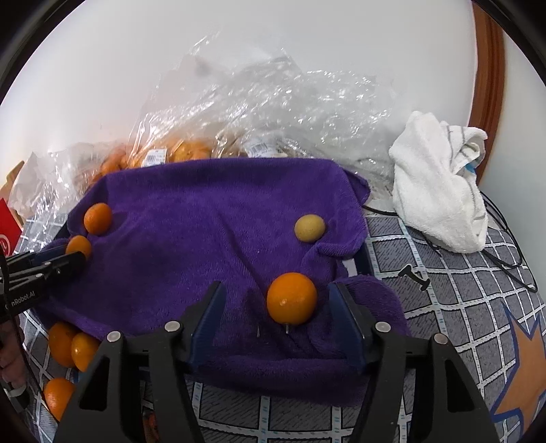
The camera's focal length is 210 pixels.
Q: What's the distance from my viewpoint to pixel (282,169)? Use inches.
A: approximately 8.8 inches
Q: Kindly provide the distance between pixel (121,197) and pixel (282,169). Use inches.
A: approximately 8.7 inches
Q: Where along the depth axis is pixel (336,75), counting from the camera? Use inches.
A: approximately 8.5 inches
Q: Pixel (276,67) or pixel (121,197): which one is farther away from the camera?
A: pixel (276,67)
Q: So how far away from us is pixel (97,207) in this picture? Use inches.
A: approximately 7.0 inches
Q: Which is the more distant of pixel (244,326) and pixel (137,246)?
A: pixel (137,246)
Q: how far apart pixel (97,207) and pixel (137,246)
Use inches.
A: approximately 3.3 inches
